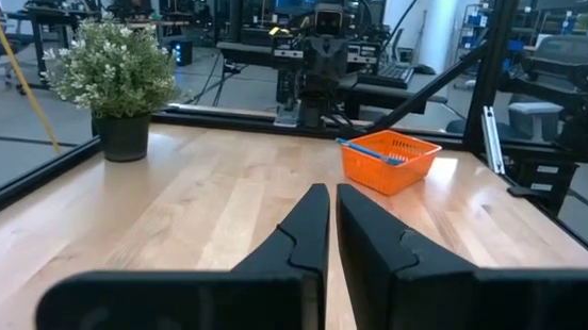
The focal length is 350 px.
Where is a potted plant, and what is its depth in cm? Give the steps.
Location: (112, 76)
Opposite edges: (89, 108), (166, 49)
Size in the image = sqrt((166 - 89)^2 + (108 - 49)^2) = 97 px
Physical size ≈ 14.1 cm
Depth = focal length * physical size / size in the image = 350 * 14.1 / 97 = 50.9 cm
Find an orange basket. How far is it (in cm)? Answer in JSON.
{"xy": [387, 177], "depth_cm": 52.0}
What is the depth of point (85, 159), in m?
0.56
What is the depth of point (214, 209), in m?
0.45
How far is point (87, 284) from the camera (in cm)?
3.5
